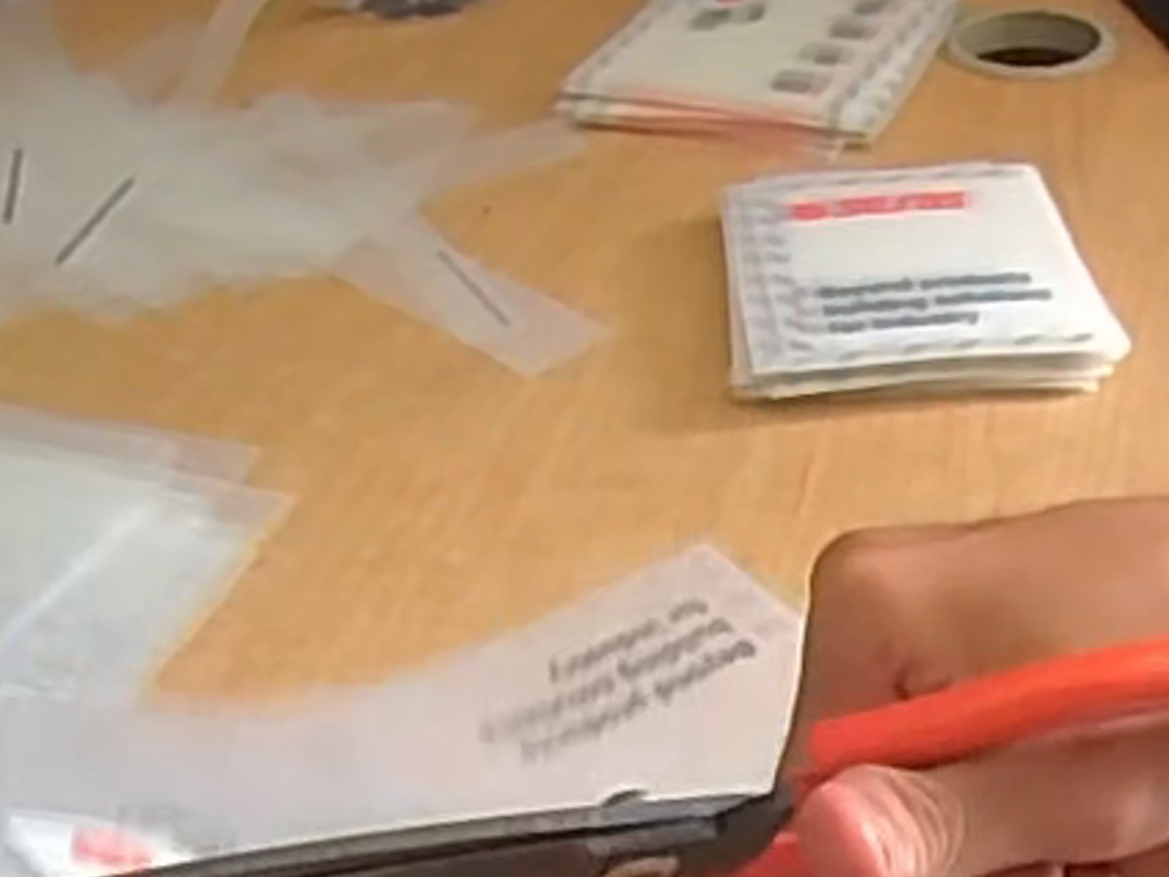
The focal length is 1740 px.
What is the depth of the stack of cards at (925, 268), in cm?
51.9
